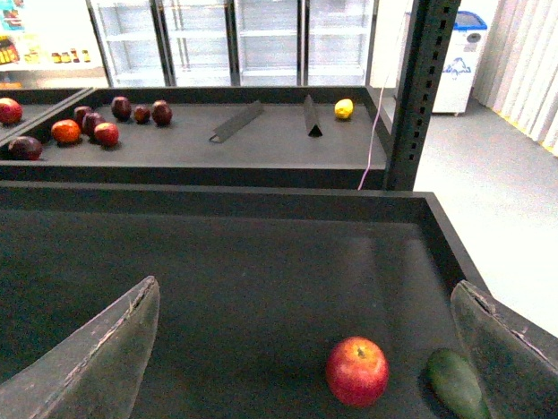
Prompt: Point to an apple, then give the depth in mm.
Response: column 356, row 371, 446 mm

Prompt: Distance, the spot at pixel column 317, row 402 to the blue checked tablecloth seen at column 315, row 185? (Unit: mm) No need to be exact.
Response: I can't tell, because I don't see any blue checked tablecloth.

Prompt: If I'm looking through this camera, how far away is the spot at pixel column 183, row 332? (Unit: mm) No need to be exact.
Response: 566 mm

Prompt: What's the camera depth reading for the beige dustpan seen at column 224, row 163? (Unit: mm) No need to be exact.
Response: I don't see a beige dustpan.

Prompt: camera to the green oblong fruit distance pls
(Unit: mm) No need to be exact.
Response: 445 mm

